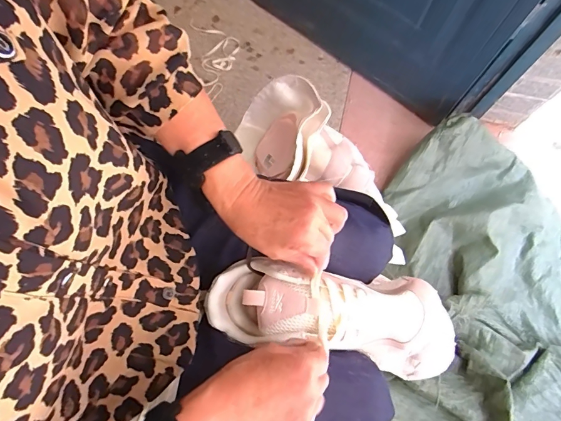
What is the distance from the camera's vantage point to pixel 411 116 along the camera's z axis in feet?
3.514

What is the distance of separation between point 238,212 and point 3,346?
18.8 cm

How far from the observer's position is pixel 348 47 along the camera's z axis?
3.515 feet

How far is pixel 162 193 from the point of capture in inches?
14.55

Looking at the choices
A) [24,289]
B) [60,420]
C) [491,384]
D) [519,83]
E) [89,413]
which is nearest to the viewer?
[24,289]

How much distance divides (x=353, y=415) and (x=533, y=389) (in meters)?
0.633

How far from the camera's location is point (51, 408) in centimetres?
25.5

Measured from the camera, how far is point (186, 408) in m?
0.271

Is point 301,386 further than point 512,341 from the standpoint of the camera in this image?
No

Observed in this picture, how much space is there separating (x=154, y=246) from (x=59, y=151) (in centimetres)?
17.4

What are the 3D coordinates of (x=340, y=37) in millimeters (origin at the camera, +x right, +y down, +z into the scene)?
(171, -496, 1062)

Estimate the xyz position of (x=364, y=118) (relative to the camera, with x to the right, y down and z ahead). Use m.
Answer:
(0.244, -0.266, 1.074)

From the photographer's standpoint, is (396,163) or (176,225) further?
(396,163)

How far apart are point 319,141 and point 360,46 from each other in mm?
497

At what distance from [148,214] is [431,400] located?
0.757 m

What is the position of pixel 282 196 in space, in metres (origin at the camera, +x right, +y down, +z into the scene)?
(0.001, -0.013, 0.339)

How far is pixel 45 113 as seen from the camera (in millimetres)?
192

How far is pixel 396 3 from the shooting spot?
2.827 ft

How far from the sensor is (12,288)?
7.31 inches

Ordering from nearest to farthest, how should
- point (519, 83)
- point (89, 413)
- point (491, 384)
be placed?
point (89, 413) → point (491, 384) → point (519, 83)

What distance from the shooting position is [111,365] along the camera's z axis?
1.084 ft

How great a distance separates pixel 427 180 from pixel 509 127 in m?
0.380

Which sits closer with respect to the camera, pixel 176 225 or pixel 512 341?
pixel 176 225
